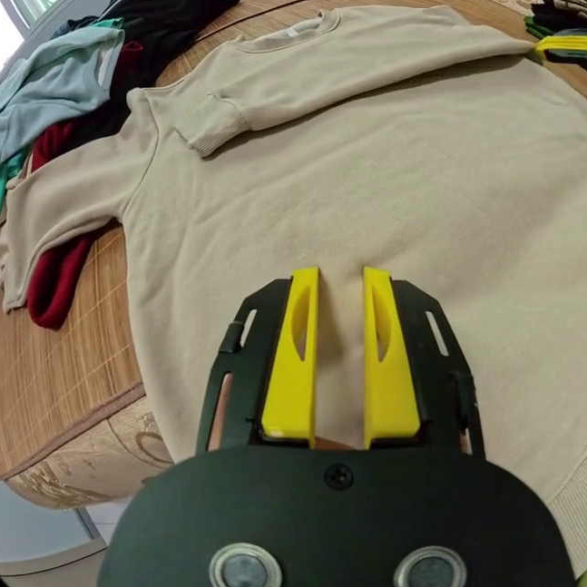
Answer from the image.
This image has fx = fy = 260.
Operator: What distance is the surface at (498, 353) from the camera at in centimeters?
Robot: Around 15.7 centimetres.
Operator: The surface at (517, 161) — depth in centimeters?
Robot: It's 18.3 centimetres away.
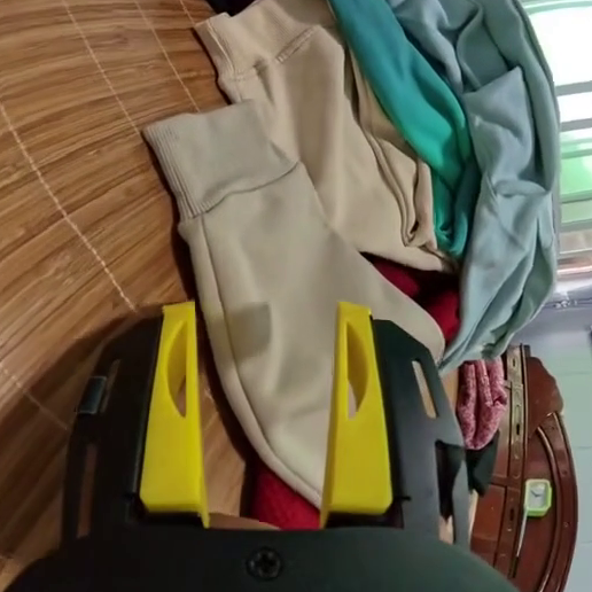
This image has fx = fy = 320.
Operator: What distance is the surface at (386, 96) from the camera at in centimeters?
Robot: Around 40.5 centimetres.
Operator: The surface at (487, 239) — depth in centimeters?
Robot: It's 46.3 centimetres away.
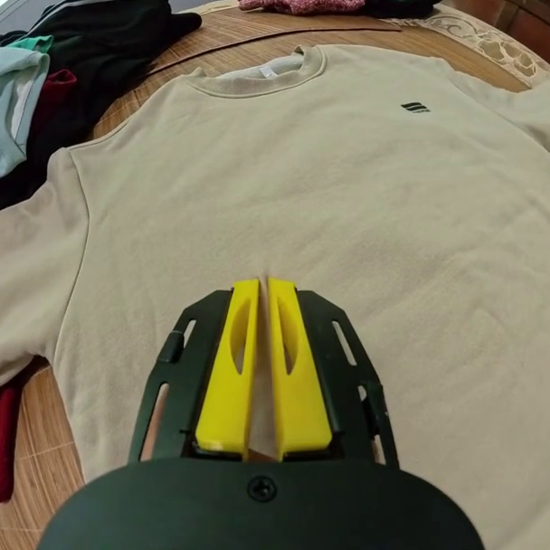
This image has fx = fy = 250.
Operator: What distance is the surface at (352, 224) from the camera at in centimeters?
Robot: Around 20.6 centimetres.
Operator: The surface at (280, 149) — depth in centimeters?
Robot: It's 24.3 centimetres away.
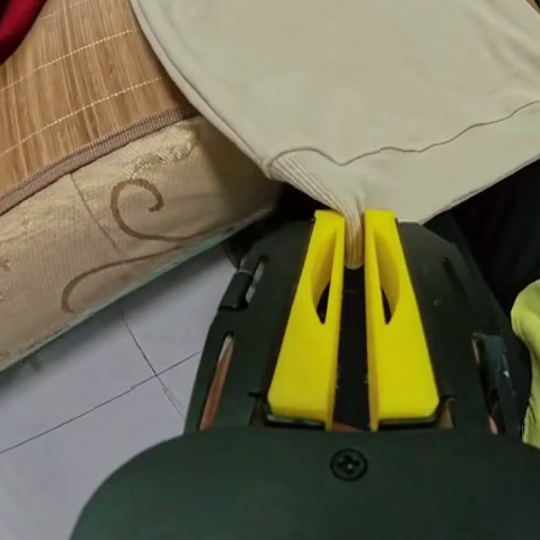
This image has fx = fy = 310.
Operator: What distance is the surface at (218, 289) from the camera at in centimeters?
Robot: Around 101.5 centimetres.
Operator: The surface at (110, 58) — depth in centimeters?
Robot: It's 29.7 centimetres away.
